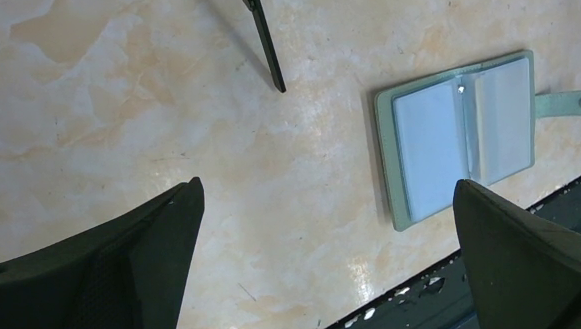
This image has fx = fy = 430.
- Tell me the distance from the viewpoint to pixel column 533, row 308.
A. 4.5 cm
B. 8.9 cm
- B. 8.9 cm
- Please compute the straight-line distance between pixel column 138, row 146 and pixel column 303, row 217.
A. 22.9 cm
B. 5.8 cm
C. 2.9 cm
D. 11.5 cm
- D. 11.5 cm
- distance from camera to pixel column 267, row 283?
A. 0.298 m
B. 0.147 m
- A. 0.298 m
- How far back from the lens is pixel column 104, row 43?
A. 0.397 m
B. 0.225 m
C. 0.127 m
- B. 0.225 m
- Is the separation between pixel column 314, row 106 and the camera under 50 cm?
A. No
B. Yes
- B. Yes
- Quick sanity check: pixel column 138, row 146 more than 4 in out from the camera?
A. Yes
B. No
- A. Yes
